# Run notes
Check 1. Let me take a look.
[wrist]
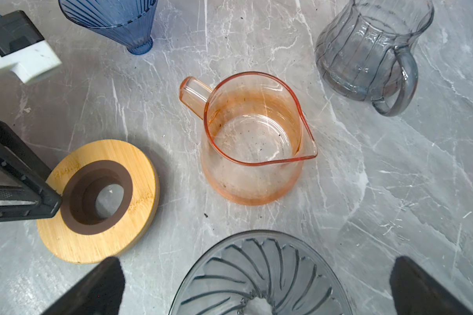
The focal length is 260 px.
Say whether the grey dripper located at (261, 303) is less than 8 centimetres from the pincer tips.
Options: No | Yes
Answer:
No
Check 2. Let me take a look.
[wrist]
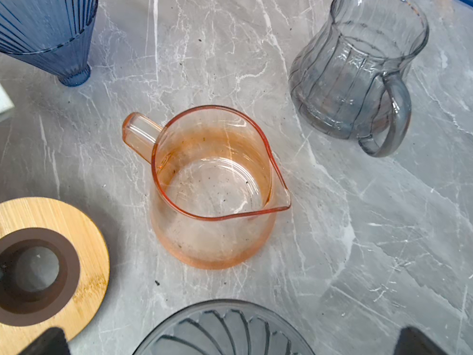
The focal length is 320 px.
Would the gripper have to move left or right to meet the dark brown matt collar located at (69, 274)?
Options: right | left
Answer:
left
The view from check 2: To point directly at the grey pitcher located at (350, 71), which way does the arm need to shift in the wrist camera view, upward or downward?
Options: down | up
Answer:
up
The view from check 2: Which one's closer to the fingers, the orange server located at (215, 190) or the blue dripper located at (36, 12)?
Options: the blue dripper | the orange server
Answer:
the orange server
